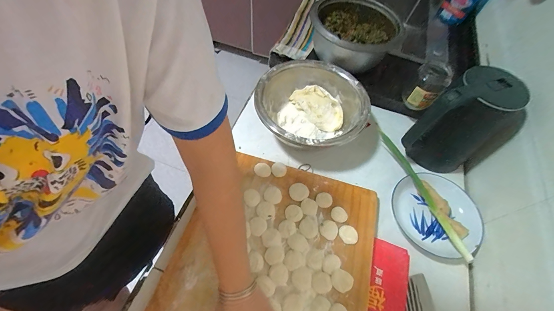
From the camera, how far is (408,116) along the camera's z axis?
72.8 cm

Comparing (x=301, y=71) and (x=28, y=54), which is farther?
(x=301, y=71)

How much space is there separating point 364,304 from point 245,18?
1692mm

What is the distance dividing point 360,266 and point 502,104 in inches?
15.60

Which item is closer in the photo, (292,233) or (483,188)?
(292,233)

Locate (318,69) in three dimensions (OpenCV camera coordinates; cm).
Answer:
(11.6, -23.9, 70.9)

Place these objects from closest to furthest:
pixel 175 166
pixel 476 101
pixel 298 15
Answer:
pixel 476 101, pixel 298 15, pixel 175 166

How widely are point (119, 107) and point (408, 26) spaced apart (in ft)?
4.456

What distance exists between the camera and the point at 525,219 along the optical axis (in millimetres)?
478

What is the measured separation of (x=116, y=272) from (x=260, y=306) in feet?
1.178

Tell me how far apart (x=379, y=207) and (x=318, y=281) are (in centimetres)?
22.3

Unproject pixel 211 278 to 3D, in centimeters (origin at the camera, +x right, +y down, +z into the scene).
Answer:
(-12.0, 22.7, 47.2)

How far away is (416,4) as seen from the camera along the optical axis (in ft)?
3.589

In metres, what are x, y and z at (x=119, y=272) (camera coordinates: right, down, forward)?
(-0.348, 0.259, 0.565)

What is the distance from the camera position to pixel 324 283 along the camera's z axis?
47.1cm

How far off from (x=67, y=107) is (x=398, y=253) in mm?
589

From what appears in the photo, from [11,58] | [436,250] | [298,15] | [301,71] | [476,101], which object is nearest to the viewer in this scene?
[11,58]

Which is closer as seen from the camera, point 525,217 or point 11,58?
point 11,58

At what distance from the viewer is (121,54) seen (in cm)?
20.9

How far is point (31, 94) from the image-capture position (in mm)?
177

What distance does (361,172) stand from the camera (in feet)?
2.029

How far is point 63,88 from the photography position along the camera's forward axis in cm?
18.8

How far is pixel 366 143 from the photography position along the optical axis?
2.229 ft
